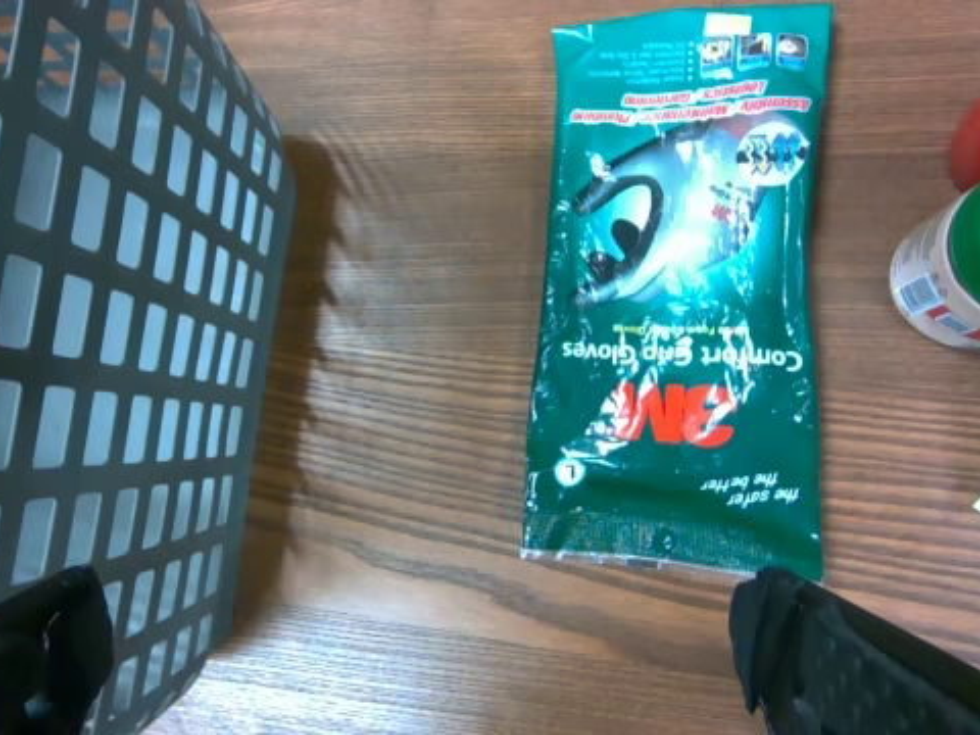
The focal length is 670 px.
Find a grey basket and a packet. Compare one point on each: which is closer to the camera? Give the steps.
Grey basket: at (41, 215), depth: about 19.7 cm
Packet: at (676, 401), depth: about 33.1 cm
Depths: 19.7 < 33.1
Closer: grey basket
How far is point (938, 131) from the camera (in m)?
0.33
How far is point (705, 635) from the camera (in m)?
0.33
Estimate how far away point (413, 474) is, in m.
0.38
